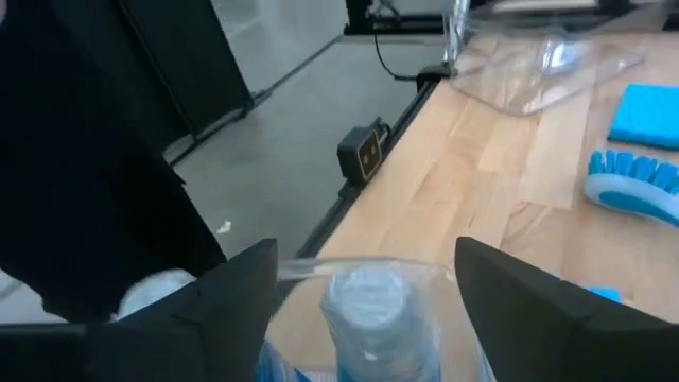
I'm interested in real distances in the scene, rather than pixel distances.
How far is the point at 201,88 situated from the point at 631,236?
2357 millimetres

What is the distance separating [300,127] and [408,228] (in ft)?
6.385

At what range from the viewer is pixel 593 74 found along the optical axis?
1.497 feet

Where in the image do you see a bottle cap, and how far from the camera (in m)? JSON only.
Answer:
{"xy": [362, 295], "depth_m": 0.101}

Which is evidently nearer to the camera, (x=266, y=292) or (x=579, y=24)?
(x=266, y=292)

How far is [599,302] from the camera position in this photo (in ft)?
0.215

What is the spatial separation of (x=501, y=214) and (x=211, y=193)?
1.770 m

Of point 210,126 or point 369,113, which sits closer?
point 369,113

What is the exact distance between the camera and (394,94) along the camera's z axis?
2.268m

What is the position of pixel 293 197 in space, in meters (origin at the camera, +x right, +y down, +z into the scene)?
(-0.214, 0.024, 1.712)

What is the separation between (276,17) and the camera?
4.187 metres

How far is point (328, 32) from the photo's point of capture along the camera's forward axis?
3465mm

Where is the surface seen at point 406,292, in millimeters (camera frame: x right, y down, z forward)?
(21, 29, 101)

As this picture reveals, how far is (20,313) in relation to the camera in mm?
1541

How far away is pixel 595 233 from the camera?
0.286m

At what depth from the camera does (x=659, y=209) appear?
268mm

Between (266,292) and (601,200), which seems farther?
(601,200)

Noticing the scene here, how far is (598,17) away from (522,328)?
63.9cm
